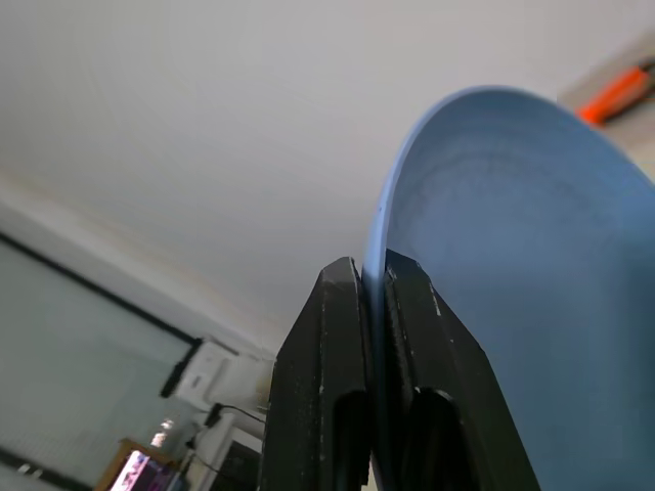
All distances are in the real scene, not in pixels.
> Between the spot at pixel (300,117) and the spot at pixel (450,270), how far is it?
73.5 centimetres
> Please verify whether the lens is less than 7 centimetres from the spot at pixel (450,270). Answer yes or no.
no
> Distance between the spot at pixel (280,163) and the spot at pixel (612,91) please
62.1 centimetres
